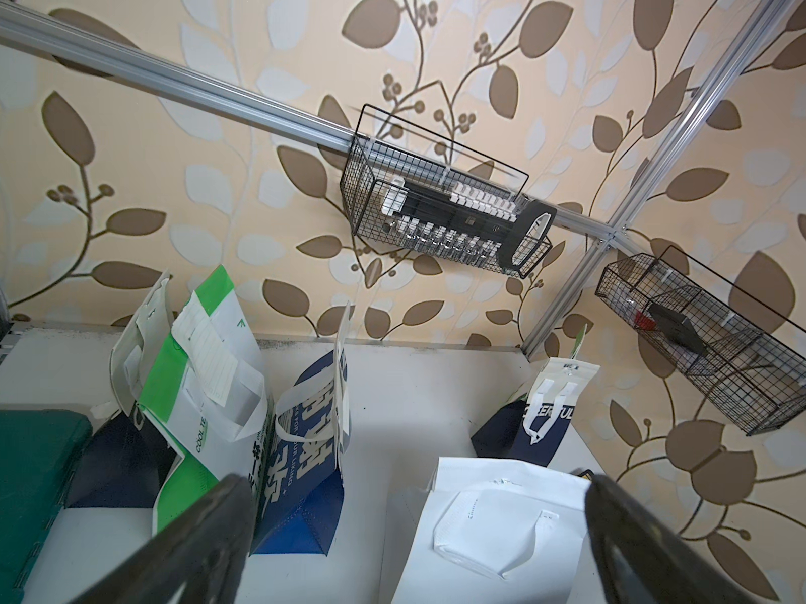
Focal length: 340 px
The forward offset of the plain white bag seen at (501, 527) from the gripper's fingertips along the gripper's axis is 18.7 cm.
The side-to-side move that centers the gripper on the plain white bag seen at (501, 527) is 10.1 cm right.
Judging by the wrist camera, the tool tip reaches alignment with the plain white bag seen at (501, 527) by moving down.
